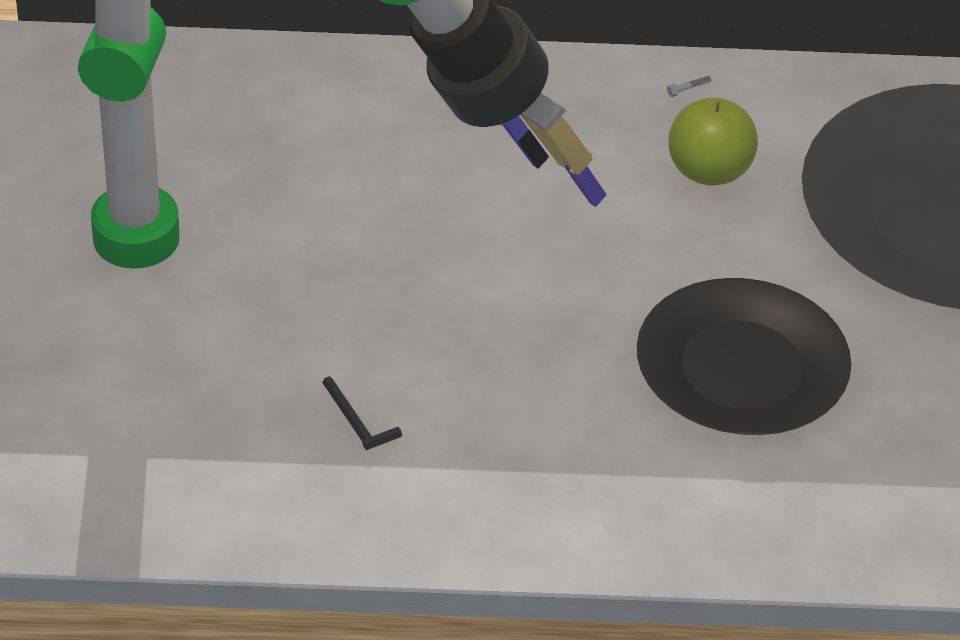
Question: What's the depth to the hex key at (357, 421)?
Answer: 2.05 m.

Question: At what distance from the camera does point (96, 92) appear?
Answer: 2.03 m.

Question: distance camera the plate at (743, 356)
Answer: 2.11 m.

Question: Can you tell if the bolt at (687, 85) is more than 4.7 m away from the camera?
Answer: No.

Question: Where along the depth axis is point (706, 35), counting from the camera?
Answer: 2.76 m.

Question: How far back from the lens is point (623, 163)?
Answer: 2.26 m.

